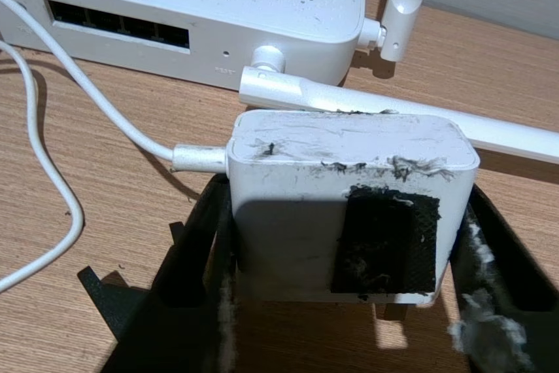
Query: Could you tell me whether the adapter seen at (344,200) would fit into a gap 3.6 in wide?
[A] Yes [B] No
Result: A
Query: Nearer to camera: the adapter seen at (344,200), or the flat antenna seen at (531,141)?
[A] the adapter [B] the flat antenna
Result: A
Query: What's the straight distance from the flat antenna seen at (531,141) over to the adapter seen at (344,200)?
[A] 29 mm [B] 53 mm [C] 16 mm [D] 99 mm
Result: D
